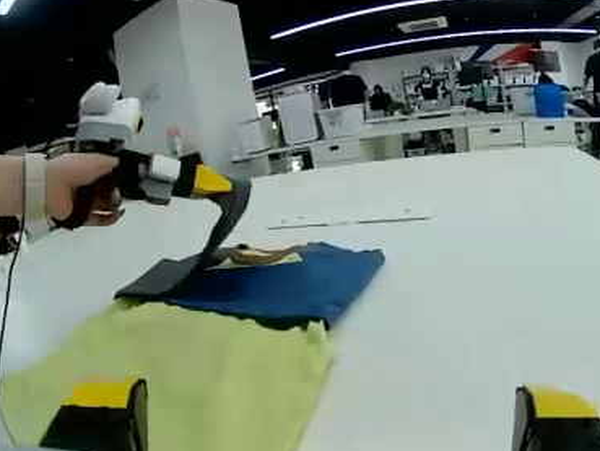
the dark navy garment at [275, 282] compared to the yellow-green template at [194, 414], nearer	the yellow-green template
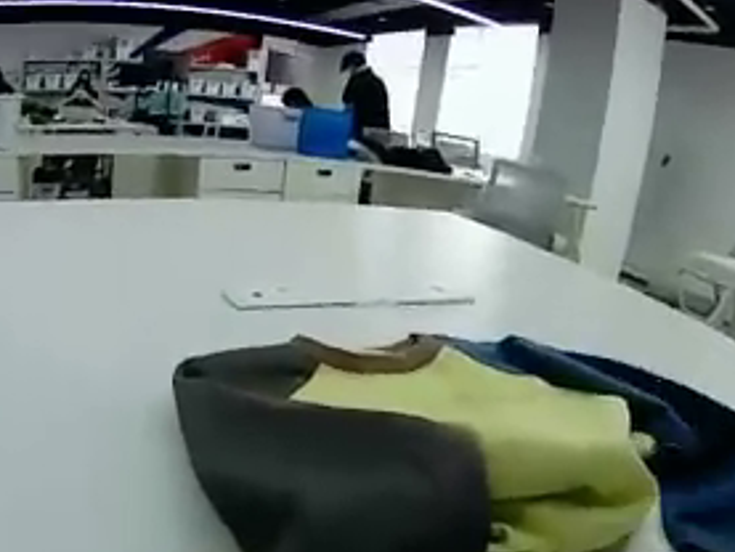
the garment at [447, 473] compared to pixel [306, 359], nearer	the garment at [447, 473]
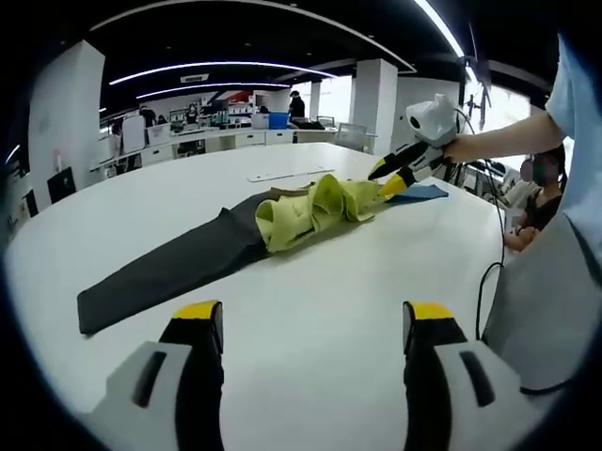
pixel [290, 76] compared to the dark template at [169, 268], nearer	the dark template at [169, 268]
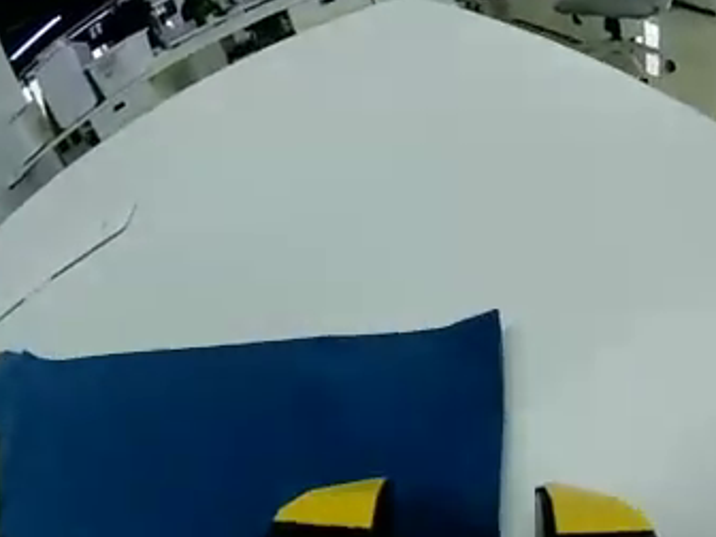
the table at [606, 220] compared to pixel [94, 133], nearer	the table at [606, 220]
